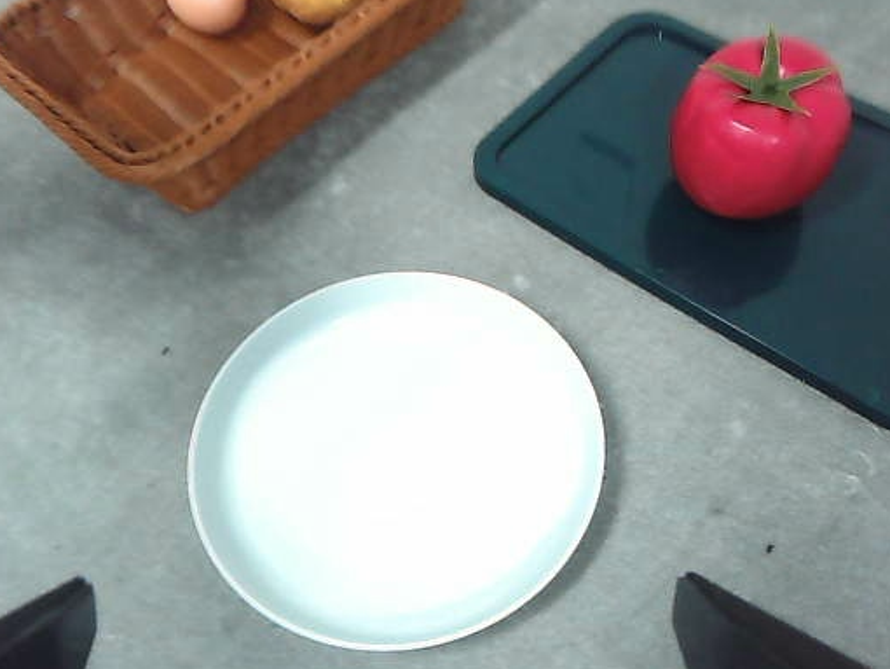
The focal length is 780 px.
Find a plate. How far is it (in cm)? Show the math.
Pixel: (395, 453)
Endpoints: (189, 461), (602, 461)
Apparent size = 602 − 189 = 413 px
Real size ≈ 18.3 cm
Distance = focal length × real size ÷ apparent size = 780 × 18.3 ÷ 413 = 34.6 cm
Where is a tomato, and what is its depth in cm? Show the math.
Pixel: (763, 112)
Endpoints: (685, 89), (834, 164)
Apparent size = √((834 − 685)² + (164 − 89)²) = 167 px
Real size ≈ 7.4 cm
Distance = focal length × real size ÷ apparent size = 780 × 7.4 ÷ 167 = 34.6 cm
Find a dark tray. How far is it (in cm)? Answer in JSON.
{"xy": [817, 287], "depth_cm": 37.1}
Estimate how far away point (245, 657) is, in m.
0.33
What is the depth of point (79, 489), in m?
0.38
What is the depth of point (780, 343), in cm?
36.0
